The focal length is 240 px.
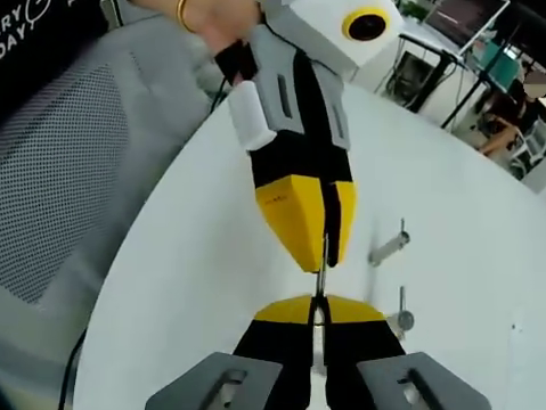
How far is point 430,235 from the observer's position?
28.9 cm

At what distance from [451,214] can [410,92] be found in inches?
83.41

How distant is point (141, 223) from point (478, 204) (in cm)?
55.5

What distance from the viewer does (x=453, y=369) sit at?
18.3 centimetres

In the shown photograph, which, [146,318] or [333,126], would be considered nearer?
[333,126]

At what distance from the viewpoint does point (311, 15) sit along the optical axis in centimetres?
9.4

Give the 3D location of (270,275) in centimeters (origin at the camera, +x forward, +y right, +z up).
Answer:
(22.9, -0.3, -6.8)

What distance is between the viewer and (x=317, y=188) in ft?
0.366

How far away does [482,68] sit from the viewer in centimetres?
100.2

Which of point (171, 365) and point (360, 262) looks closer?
point (171, 365)

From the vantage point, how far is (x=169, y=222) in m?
0.237

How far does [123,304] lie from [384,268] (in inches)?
11.04

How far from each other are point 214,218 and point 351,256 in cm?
15.4

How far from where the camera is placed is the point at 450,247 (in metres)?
0.284

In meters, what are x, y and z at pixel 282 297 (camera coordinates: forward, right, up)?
(0.217, 0.007, -0.088)

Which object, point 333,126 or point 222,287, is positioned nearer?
point 333,126

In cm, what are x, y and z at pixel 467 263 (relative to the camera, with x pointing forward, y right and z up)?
(27.3, 29.2, -9.8)

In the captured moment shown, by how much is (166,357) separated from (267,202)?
176mm

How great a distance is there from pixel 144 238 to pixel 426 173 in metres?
0.434

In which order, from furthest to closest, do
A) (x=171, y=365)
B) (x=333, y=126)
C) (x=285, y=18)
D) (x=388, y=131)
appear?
(x=388, y=131) > (x=171, y=365) > (x=333, y=126) > (x=285, y=18)

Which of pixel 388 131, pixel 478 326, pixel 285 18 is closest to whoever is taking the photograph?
pixel 285 18

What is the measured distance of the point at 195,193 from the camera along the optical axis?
261 mm

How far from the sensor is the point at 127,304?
18.4cm
